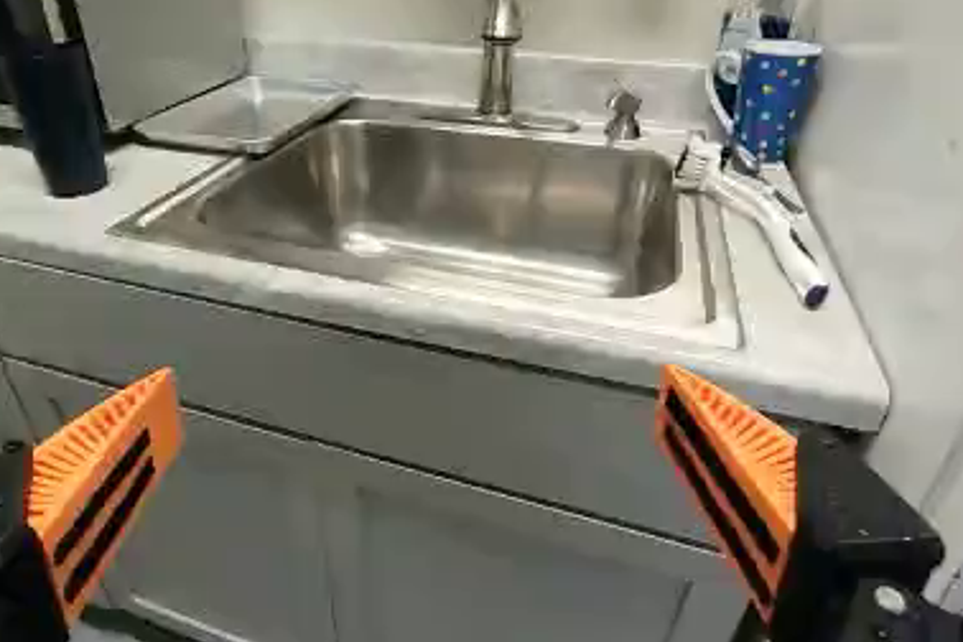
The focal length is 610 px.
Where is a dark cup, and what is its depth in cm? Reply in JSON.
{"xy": [52, 82], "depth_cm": 65.6}
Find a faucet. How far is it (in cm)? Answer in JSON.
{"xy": [500, 29], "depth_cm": 89.9}
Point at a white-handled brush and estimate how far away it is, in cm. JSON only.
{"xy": [699, 171], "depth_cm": 71.2}
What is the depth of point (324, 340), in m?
0.567
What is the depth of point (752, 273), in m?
0.553
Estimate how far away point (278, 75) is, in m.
1.083
